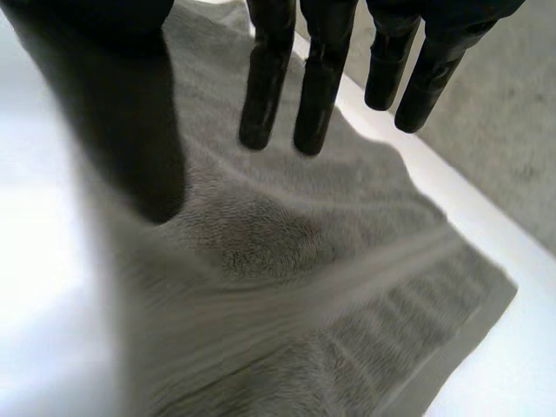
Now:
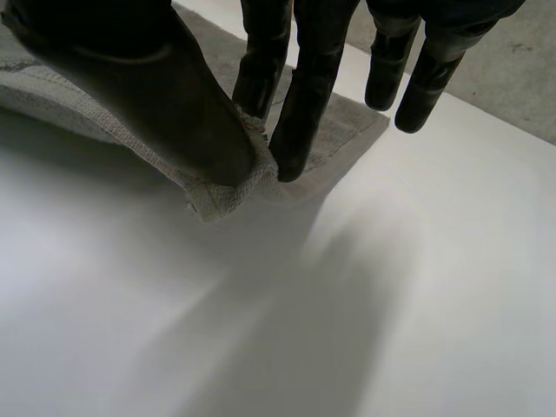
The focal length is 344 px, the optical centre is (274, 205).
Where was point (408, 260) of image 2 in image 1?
out of view
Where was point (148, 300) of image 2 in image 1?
out of view
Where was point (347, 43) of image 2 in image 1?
[463, 175]
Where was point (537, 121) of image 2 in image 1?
out of view
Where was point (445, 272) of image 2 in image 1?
out of view
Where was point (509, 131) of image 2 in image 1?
out of view
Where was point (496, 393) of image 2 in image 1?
out of view
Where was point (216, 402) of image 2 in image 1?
out of view
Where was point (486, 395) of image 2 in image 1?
out of view
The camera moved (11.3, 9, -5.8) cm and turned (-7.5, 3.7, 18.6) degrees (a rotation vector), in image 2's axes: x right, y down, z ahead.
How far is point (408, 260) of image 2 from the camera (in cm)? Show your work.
Same point in image 1: out of view, so can't triangulate
Depth by eye ≈ 29.0 cm
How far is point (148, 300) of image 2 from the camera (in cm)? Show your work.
Same point in image 1: out of view, so can't triangulate
Depth by eye ≈ 21.1 cm
